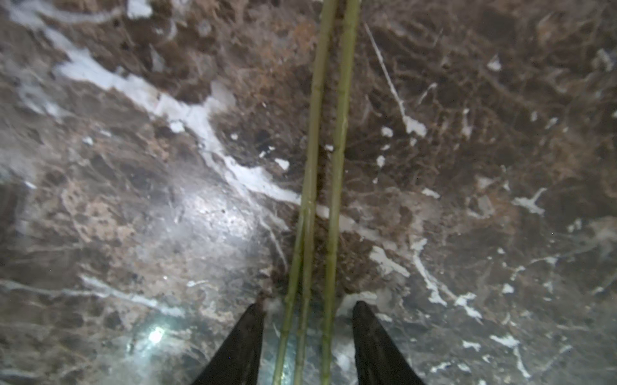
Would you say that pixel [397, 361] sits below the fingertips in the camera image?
yes
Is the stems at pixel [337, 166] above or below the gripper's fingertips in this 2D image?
above
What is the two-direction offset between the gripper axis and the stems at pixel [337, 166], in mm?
right 11 millimeters and up 58 millimeters
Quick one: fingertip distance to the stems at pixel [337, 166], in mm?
62 millimeters
